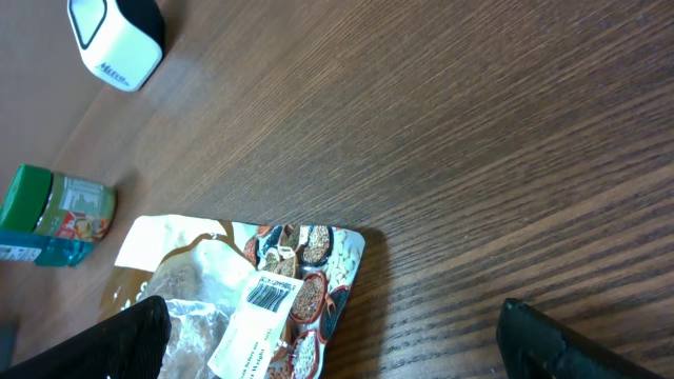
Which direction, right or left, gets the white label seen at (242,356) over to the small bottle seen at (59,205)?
left
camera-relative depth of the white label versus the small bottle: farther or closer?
closer
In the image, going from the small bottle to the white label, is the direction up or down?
down
